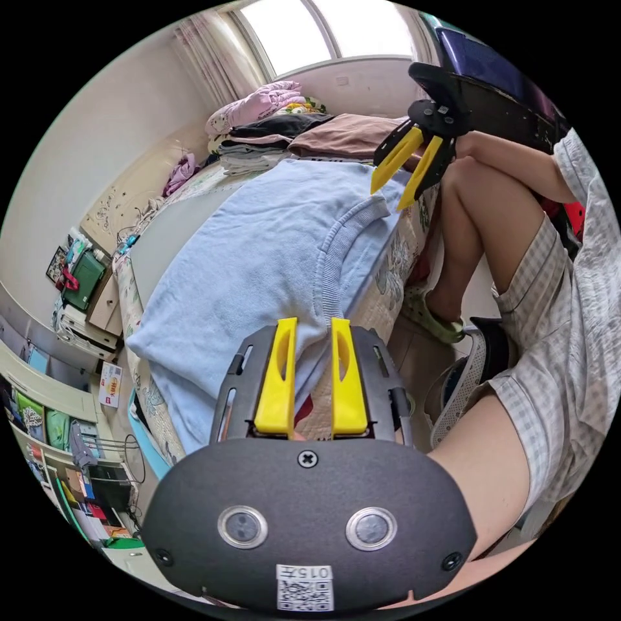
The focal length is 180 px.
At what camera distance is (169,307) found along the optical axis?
0.250 meters

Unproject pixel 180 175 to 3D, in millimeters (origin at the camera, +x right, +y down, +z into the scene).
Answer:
(-1370, -1453, 1222)

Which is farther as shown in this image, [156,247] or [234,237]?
[156,247]

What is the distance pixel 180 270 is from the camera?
0.277m

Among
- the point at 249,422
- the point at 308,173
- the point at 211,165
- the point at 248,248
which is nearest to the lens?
the point at 249,422

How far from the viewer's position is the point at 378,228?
0.258m

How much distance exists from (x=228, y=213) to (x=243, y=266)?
17.9 cm

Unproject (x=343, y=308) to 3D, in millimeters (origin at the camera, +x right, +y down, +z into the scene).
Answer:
(35, -9, 211)

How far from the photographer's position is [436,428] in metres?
0.339

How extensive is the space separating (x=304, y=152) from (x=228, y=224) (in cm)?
39.4

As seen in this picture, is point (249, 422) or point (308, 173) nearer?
point (249, 422)

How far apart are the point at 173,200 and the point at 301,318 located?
1.702 m

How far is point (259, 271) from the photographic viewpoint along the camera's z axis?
224 millimetres

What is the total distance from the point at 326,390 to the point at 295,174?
1.399 ft

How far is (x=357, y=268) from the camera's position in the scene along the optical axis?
0.756 feet

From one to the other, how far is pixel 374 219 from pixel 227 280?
9.68 inches

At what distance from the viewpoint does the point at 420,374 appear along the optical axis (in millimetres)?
607

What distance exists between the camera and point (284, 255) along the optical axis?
0.224 metres

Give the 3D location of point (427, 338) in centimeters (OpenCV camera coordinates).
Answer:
(46.6, 9.1, 65.4)

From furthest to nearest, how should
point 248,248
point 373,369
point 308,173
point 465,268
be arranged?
point 465,268 → point 308,173 → point 248,248 → point 373,369

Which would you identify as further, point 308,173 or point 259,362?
point 308,173

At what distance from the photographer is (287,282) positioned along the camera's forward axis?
8.14 inches

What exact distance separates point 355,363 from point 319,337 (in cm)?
9.8
